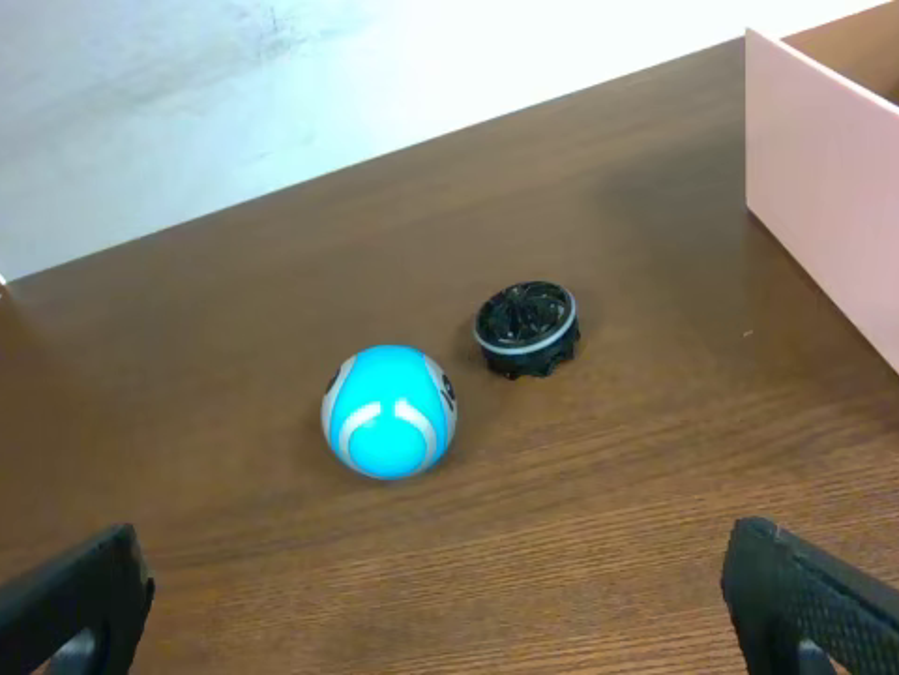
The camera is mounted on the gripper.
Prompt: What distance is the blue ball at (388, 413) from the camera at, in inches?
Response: 9.8 inches

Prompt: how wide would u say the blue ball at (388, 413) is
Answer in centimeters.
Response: 5.7 centimeters

